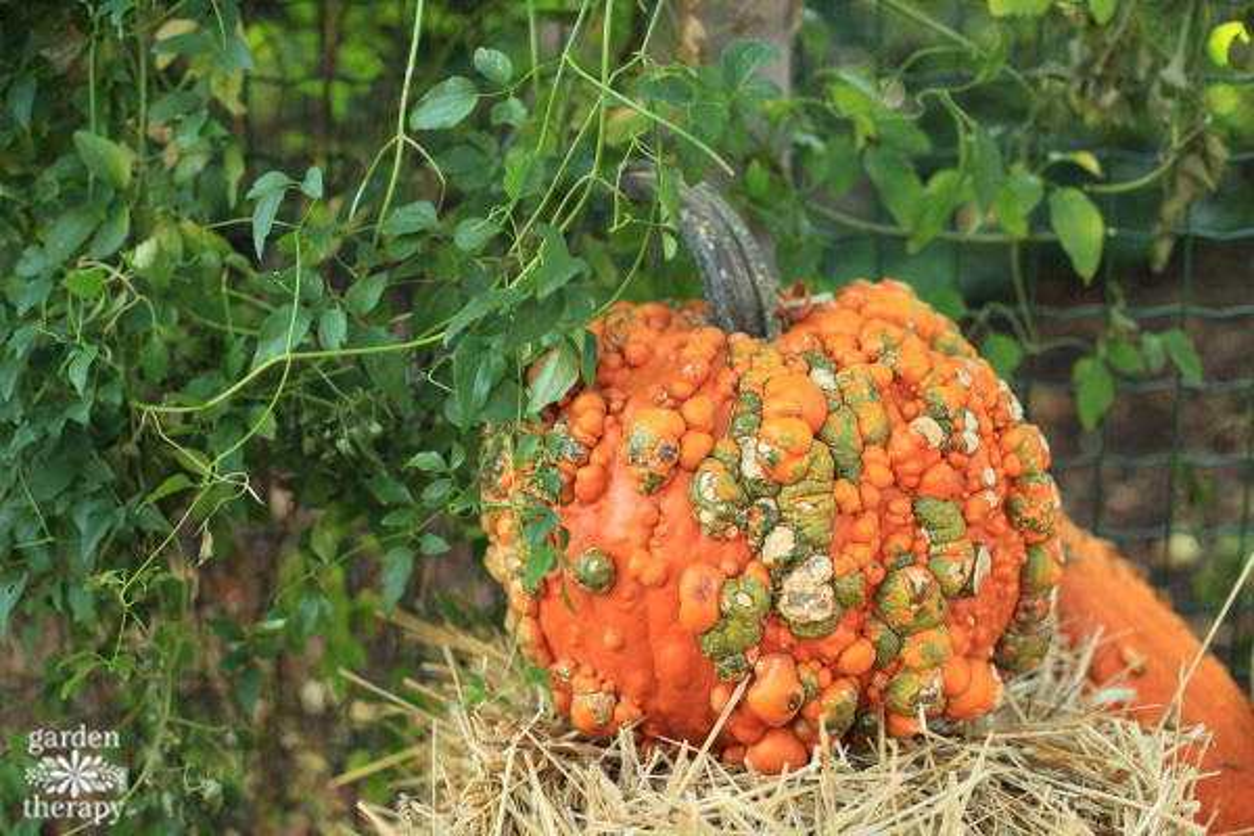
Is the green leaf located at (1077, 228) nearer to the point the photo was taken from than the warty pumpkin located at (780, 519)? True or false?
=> false
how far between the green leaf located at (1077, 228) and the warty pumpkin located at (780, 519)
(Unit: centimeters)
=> 33.8
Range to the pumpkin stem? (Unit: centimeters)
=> 109.1
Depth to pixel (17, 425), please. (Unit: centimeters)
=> 106.9
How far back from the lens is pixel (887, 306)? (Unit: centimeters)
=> 111.7
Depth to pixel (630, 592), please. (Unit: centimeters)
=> 103.5
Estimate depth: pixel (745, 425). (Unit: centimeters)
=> 103.1
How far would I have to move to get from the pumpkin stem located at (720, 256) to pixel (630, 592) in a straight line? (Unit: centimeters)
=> 17.6
